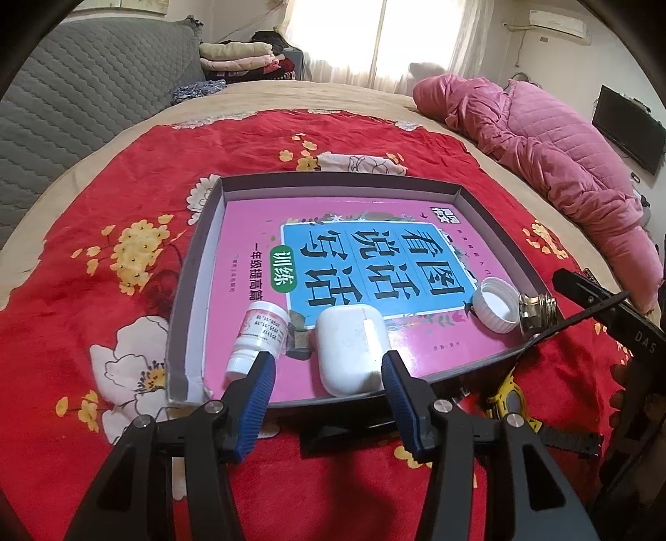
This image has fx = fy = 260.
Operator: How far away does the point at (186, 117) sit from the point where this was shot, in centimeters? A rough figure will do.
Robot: 52 cm.
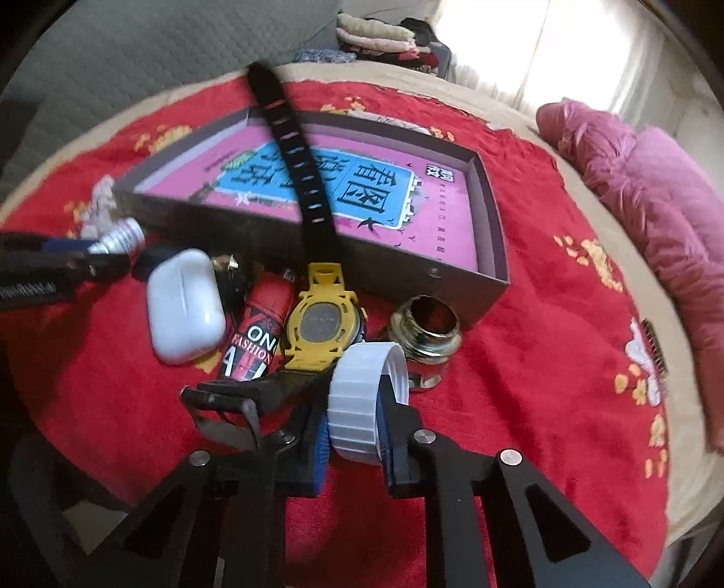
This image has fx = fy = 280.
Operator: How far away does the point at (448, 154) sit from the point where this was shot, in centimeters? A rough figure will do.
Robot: 28 cm.
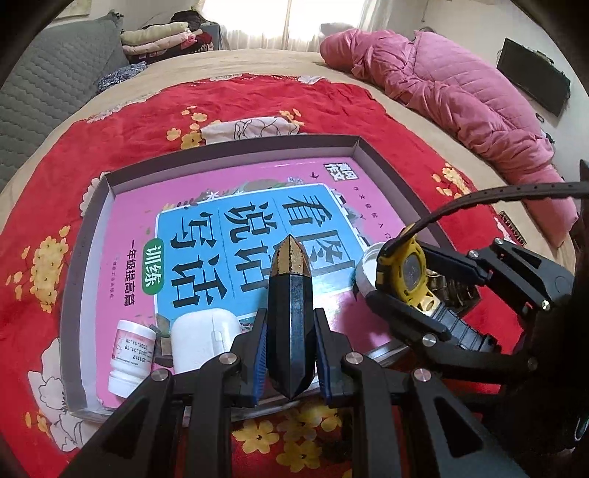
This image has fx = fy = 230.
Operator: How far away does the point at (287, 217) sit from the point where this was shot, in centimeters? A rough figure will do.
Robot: 19 cm.
